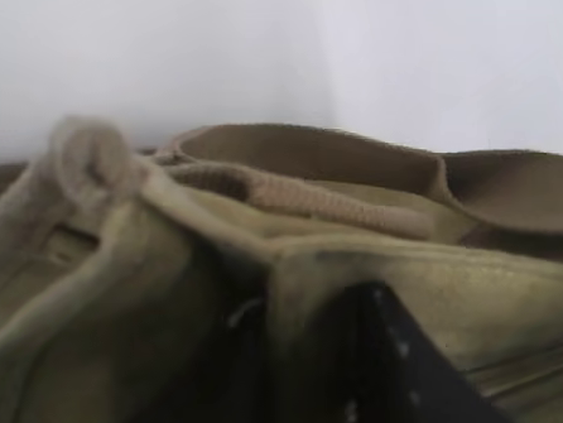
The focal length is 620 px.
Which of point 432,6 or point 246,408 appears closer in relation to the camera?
point 246,408

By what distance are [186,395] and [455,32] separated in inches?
15.34

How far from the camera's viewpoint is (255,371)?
86 millimetres

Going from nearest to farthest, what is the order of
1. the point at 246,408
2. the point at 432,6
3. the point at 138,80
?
the point at 246,408 < the point at 138,80 < the point at 432,6

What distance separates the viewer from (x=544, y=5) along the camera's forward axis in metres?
0.484

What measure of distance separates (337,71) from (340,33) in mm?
24

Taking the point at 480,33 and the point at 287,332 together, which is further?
the point at 480,33

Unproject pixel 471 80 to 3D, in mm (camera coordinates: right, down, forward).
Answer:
(133, -92, 424)

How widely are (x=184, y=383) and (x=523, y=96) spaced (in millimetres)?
435

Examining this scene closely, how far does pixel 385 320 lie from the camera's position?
10.0 centimetres

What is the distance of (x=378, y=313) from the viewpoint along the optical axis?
0.102 m

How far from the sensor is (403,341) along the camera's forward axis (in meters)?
0.094

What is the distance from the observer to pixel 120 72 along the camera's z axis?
0.279 m

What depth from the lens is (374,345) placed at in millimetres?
95

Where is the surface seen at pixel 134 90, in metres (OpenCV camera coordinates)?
(-0.067, -0.055, 0.283)

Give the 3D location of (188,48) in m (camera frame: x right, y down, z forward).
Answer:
(-0.045, -0.079, 0.299)

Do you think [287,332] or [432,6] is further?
[432,6]

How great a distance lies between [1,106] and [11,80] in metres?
0.012

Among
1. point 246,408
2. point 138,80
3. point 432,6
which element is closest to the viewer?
point 246,408

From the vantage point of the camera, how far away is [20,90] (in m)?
0.256

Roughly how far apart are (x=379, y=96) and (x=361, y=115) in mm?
20

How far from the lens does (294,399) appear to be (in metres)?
0.105

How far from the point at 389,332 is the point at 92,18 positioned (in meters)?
0.228
